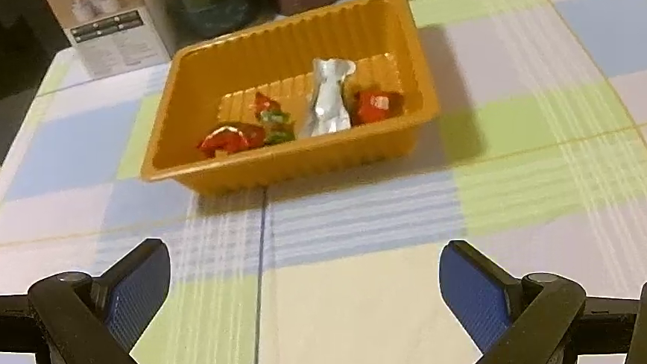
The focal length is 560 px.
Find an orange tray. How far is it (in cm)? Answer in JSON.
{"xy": [213, 82], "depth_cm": 64.1}
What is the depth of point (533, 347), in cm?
6.9
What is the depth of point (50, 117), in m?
0.729
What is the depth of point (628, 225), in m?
0.368
